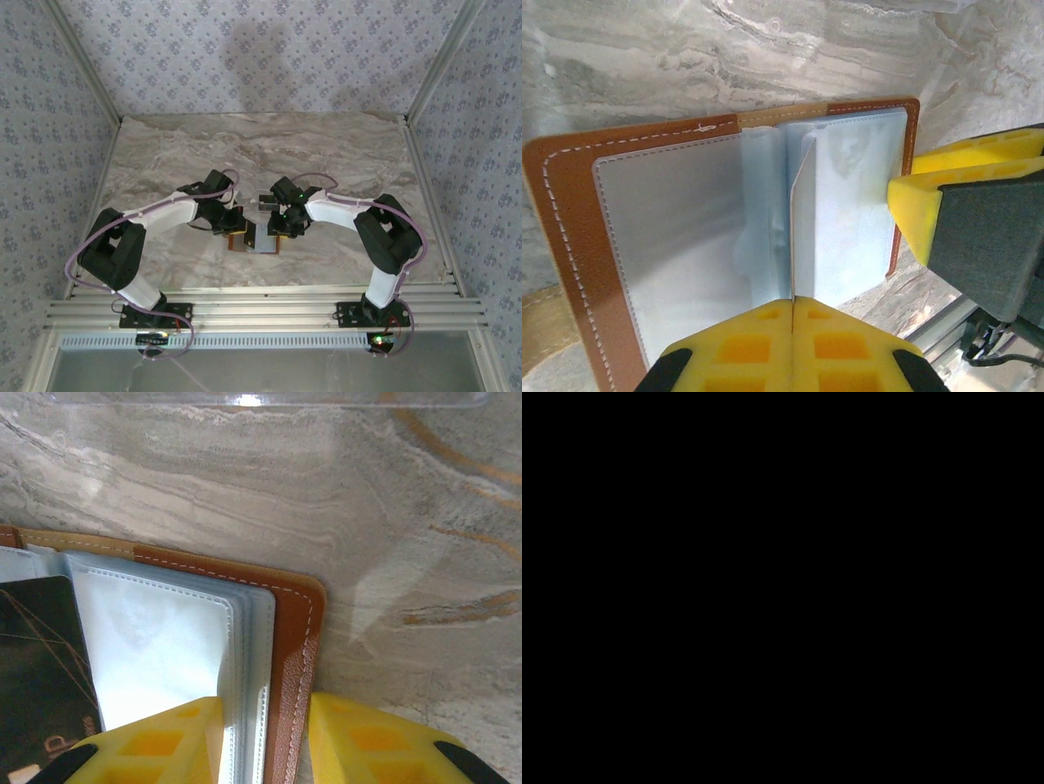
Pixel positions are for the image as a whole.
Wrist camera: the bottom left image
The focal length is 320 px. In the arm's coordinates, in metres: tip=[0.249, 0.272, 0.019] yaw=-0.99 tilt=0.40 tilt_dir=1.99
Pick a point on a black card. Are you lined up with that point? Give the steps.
Black card: at (36, 662)
Where the gripper would land: (265, 709)
Offset right in the image ≈ -0.070 m
Offset up in the image ≈ 0.011 m
Image right, in the arm's axes = (cos(yaw), sin(yaw)) = (cos(-0.99), sin(-0.99)) = (0.549, -0.836)
Image up, in the arm's axes = (-sin(yaw), cos(yaw)) = (0.836, 0.549)
Move = offset right × image right + offset up × image up = -0.070 × (0.549, -0.836) + 0.011 × (0.836, 0.549) = (-0.029, 0.065) m
New position = tip + move = (0.249, 0.272) + (-0.029, 0.065) = (0.220, 0.337) m
Distance to move = √((-0.029)² + 0.065²) = 0.071 m
Lined up (within 0.02 m)? 0.071 ≥ 0.02, so no
